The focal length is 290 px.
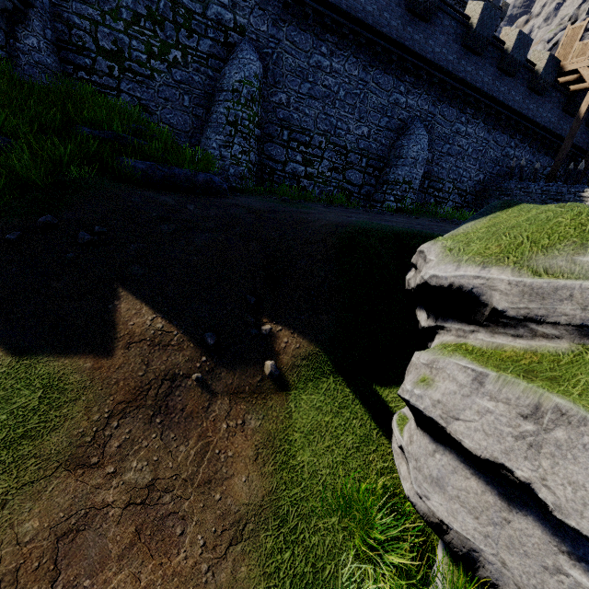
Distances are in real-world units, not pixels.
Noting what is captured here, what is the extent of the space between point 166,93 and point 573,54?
76.4 ft

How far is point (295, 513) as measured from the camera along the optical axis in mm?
4367

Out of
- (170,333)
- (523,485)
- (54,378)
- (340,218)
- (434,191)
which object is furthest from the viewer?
(434,191)

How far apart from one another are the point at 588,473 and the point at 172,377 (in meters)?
5.16

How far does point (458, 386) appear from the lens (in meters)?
3.12

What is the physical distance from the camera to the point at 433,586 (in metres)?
3.69

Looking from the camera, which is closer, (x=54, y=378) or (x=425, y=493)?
(x=425, y=493)

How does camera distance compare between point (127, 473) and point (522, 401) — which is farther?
point (127, 473)

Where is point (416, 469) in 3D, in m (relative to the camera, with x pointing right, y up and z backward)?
(1.57, -2.26, -3.79)

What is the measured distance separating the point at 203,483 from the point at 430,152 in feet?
68.7

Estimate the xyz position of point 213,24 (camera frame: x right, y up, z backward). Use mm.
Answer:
(-3511, 11644, -12695)

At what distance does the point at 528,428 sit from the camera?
2537mm

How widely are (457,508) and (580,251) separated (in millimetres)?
2981

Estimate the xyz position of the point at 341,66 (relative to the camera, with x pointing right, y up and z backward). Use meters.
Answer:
(2.41, 11.60, -15.00)

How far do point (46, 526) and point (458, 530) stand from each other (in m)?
4.59

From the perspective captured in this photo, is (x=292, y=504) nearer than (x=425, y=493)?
No

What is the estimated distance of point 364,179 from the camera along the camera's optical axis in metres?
17.8

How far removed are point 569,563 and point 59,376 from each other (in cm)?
629

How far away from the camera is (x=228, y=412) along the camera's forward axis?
5.14m

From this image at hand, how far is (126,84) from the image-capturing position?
12500 mm

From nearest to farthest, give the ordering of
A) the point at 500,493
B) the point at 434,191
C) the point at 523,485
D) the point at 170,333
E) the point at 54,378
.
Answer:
the point at 523,485
the point at 500,493
the point at 54,378
the point at 170,333
the point at 434,191

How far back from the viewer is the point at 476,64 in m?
16.8

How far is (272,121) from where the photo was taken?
1491cm
